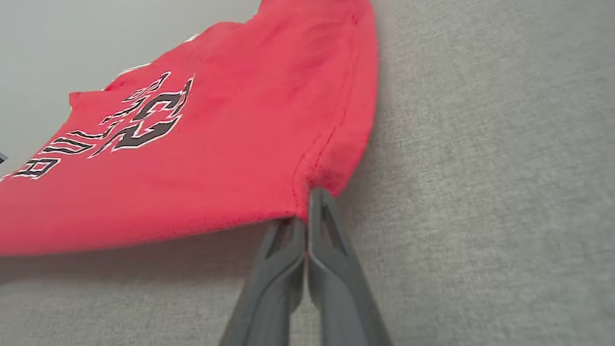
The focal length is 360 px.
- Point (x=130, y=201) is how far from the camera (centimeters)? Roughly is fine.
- The depth is 18 centimeters.
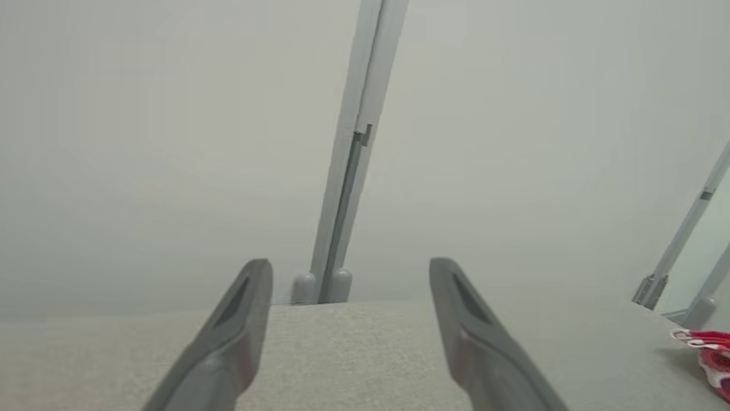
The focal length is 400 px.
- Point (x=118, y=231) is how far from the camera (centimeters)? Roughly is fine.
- The depth is 54 centimeters.
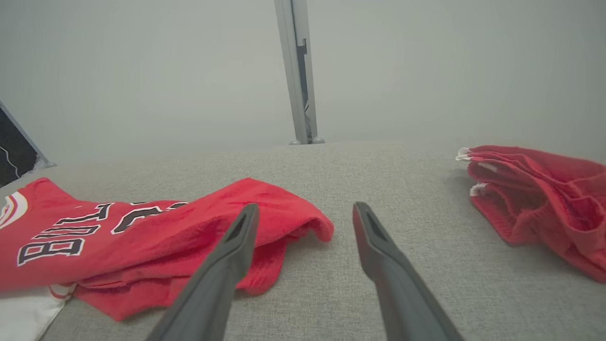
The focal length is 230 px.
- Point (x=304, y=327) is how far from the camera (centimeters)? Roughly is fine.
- The depth is 17 centimeters.
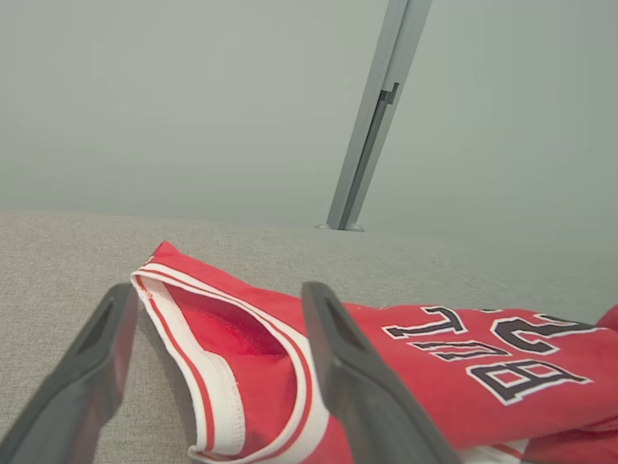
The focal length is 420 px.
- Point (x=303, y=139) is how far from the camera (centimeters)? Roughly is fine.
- The depth is 75 centimeters.
